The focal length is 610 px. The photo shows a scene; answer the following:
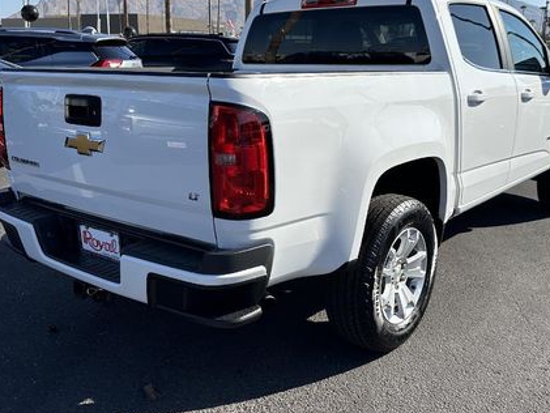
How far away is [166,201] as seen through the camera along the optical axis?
2.62 m

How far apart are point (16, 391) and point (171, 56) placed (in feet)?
34.8

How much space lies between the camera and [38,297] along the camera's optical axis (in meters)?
4.04

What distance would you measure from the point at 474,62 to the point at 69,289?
3.10 m

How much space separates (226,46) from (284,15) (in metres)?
8.18

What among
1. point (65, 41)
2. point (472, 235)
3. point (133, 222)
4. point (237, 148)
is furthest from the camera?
point (65, 41)

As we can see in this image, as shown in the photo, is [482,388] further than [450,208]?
No

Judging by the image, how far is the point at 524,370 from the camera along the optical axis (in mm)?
3169

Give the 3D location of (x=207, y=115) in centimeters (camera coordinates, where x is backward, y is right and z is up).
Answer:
(-238, -27, 36)

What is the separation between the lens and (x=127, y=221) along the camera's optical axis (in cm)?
283

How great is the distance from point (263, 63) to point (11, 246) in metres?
2.20

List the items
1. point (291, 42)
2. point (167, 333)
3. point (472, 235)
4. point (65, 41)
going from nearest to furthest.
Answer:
1. point (167, 333)
2. point (291, 42)
3. point (472, 235)
4. point (65, 41)

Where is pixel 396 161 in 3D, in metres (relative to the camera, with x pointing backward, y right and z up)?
(-3.03, 0.61, 0.23)

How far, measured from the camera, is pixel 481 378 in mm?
3098

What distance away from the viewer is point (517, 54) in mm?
4669

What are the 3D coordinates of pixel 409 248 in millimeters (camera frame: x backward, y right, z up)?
(-3344, 738, -231)

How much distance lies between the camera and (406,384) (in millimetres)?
3053

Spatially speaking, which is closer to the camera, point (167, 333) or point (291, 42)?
point (167, 333)

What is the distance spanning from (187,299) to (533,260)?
323 cm

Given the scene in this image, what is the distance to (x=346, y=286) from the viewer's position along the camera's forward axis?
3004 millimetres

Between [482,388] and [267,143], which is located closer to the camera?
[267,143]

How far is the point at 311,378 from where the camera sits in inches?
123

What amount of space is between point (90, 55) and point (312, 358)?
7.29 metres
